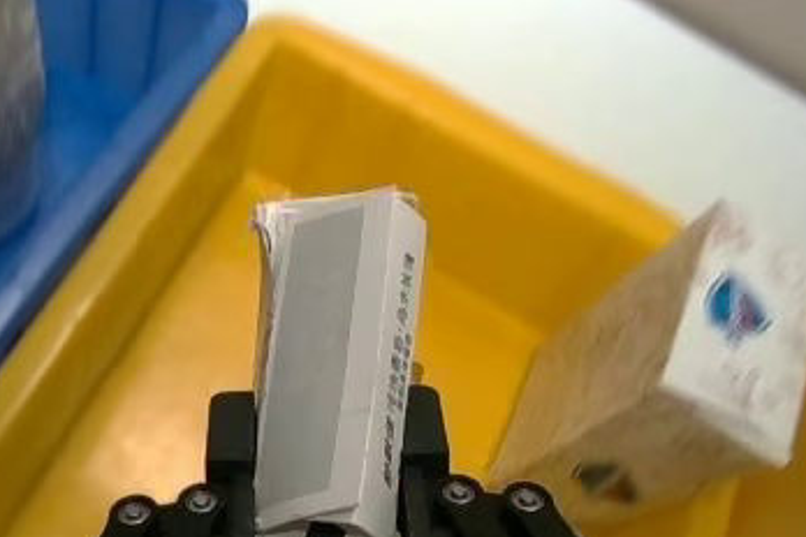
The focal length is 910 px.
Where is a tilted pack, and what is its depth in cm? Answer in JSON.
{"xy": [336, 357], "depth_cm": 16.6}
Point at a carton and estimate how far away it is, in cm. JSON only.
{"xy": [679, 383], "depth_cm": 20.5}
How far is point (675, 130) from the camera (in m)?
0.373
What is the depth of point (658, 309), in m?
0.229
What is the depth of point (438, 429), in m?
0.167
